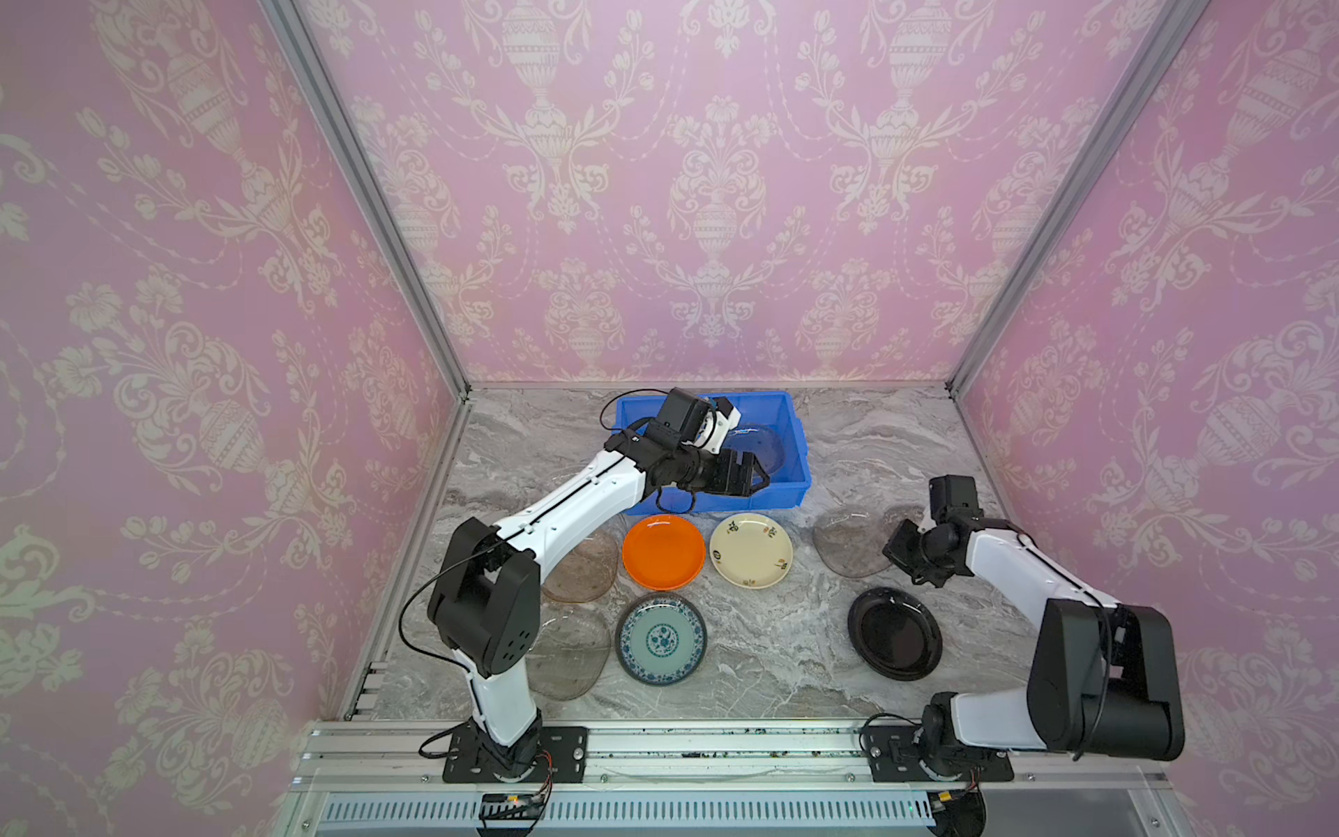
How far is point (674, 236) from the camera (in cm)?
97.9
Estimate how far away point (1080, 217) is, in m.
0.91
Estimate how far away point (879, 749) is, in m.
0.75
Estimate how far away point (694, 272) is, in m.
1.04
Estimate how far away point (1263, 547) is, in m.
0.62
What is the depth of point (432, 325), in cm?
110.6
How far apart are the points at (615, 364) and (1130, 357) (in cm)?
95.4
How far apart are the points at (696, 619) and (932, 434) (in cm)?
67.3
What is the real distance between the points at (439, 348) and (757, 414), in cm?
71.9
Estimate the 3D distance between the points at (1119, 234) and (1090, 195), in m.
0.11
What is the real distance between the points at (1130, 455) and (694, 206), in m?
0.81
